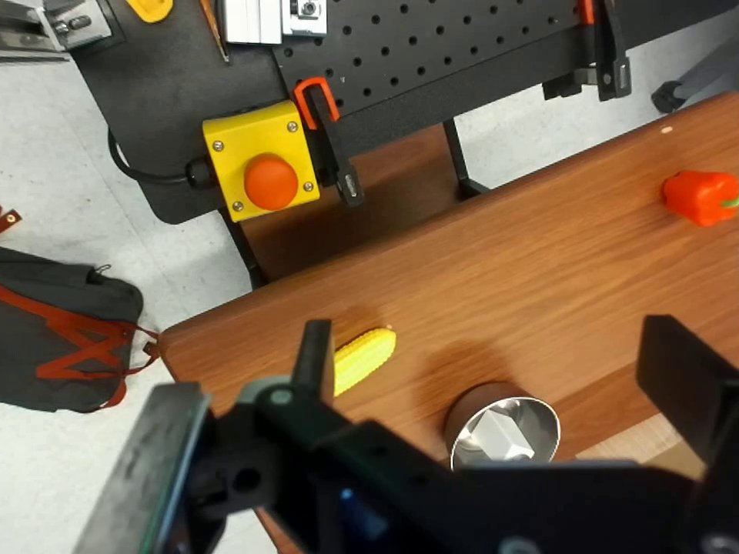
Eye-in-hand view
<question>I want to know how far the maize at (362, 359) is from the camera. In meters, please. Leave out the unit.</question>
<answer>0.514</answer>
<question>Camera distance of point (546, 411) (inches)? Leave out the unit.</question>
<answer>23.3</answer>
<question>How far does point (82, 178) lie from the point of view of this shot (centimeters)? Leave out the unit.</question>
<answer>110.3</answer>
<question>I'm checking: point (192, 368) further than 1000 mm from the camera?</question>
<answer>No</answer>
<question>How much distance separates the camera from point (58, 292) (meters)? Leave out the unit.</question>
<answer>1.103</answer>
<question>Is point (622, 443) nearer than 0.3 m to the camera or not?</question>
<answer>No</answer>
